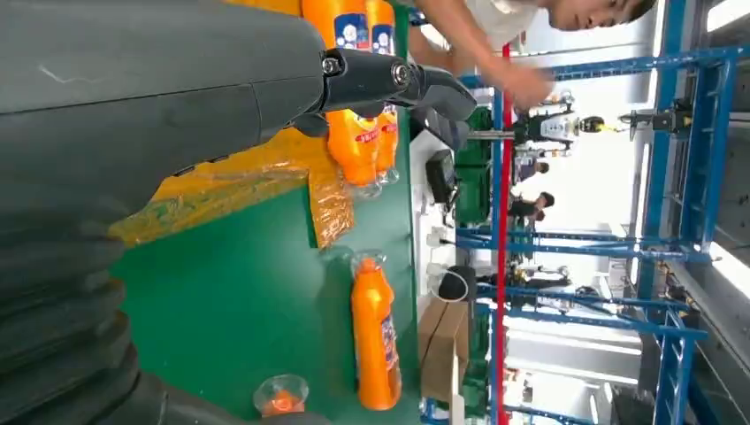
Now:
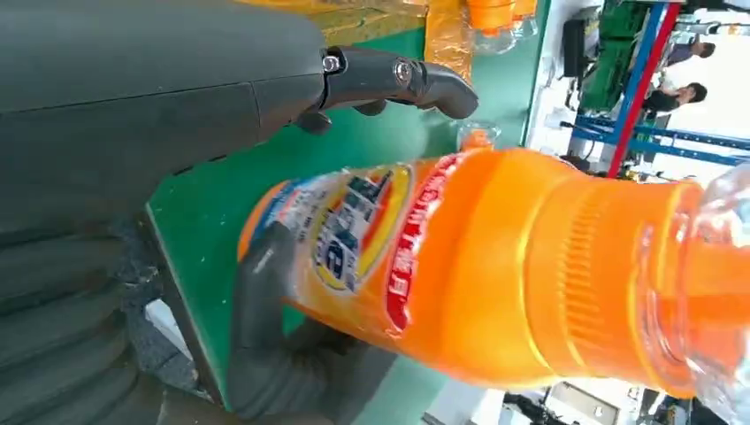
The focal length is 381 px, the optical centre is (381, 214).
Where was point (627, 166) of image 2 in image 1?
[514, 266]
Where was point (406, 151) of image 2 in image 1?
[305, 287]
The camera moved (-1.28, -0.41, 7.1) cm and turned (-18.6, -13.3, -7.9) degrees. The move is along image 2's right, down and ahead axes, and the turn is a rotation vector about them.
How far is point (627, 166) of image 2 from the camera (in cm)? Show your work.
Same point in image 1: (514, 266)
Lens distortion: small
Without the rotation = (514, 266) rotated by (18.6, 13.3, 7.9) degrees = (624, 167)
Disparity in x = 624 − 627 = -3 px, too small to triangulate
Estimated depth ≈ 309.4 cm
